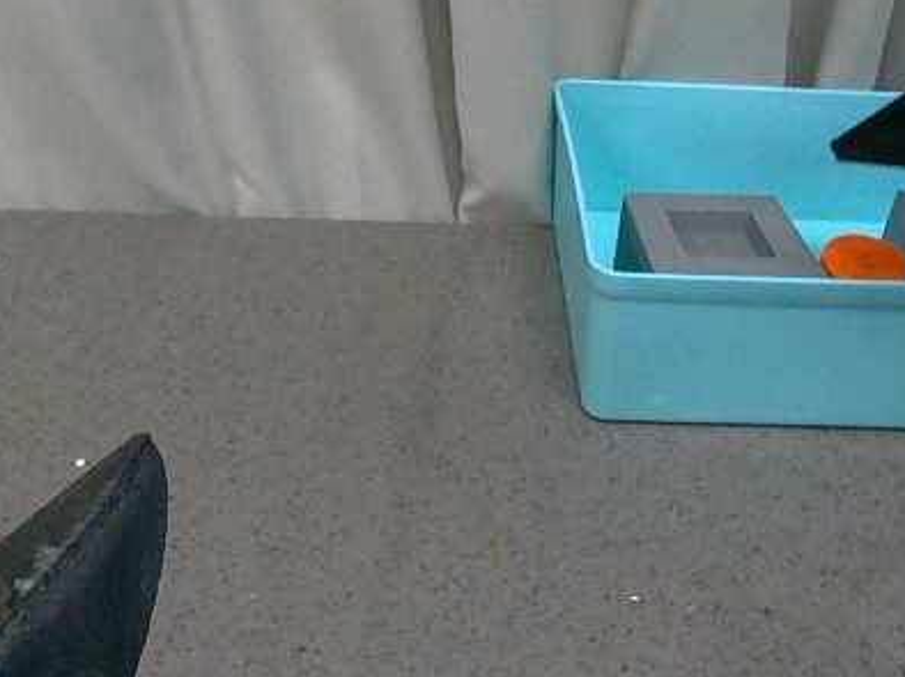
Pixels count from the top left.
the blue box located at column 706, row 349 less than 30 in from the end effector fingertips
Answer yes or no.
yes
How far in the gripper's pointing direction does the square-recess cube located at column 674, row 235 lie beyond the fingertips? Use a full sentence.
The approach-axis offset between the TCP and the square-recess cube located at column 674, row 235 is 36.2 cm.
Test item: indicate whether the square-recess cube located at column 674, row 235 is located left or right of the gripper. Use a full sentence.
Horizontally, the square-recess cube located at column 674, row 235 is offset from the gripper to the right.
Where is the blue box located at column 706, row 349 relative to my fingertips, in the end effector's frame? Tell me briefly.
Shift 11.5 cm right, 18.4 cm down and 29.5 cm forward.
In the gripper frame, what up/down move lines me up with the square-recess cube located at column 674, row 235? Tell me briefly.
Move 15.4 cm down.
